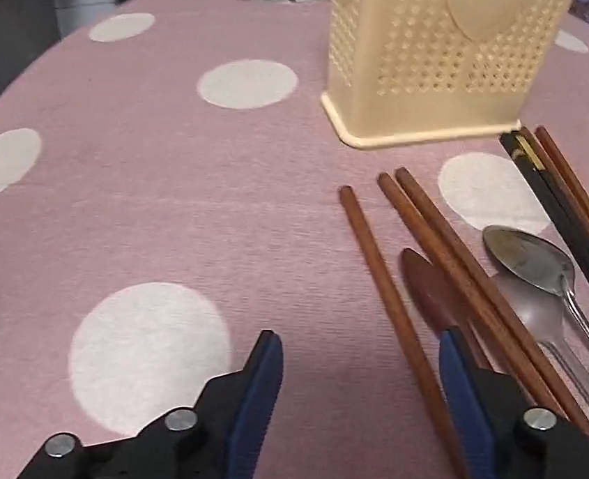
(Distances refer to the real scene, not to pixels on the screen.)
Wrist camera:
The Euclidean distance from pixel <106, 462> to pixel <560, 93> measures 0.394 m.
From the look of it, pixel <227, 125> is 0.256 m from the camera.
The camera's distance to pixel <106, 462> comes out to 0.074 m.
